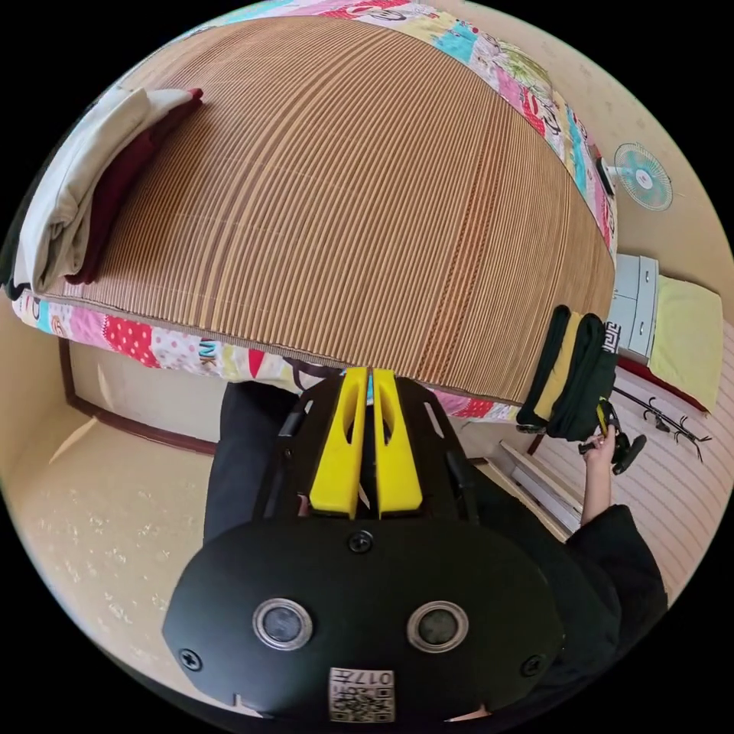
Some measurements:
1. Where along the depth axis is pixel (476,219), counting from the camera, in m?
The depth is 0.230 metres.
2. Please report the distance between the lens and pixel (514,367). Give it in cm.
It's roughly 36.1 centimetres from the lens.
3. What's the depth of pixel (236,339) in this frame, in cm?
The camera is 19.1 centimetres from pixel (236,339).
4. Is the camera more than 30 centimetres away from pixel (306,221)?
no
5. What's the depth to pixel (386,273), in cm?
That's 22.3 centimetres.
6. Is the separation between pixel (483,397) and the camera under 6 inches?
no
